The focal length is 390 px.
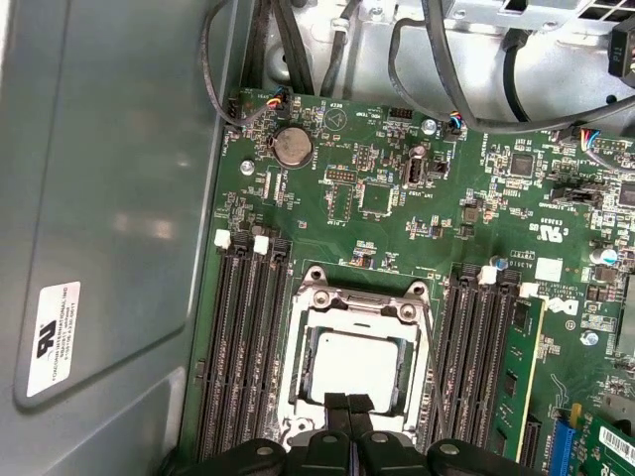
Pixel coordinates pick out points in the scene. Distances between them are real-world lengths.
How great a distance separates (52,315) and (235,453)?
0.064 metres

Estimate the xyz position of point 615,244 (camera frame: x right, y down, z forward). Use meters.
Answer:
(0.157, 0.001, 0.205)

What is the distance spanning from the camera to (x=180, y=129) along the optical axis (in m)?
0.171

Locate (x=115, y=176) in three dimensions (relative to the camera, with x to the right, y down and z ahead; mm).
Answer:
(-67, -22, 129)

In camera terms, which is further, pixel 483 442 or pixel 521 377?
pixel 483 442

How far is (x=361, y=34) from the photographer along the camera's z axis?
0.745ft

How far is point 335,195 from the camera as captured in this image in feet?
0.702

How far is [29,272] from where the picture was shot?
0.098 meters

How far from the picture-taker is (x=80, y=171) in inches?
4.40

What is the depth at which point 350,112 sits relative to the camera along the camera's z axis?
0.213m

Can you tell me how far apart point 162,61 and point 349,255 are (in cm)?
12.6

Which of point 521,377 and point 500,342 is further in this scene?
point 500,342

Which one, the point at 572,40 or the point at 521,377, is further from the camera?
the point at 572,40

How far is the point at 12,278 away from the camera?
0.306 ft

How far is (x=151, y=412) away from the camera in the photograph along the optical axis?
0.194 m

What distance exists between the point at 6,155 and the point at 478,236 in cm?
19.9

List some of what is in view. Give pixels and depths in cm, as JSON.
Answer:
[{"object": "cpu cover", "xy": [300, 368], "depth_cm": 21.1}]
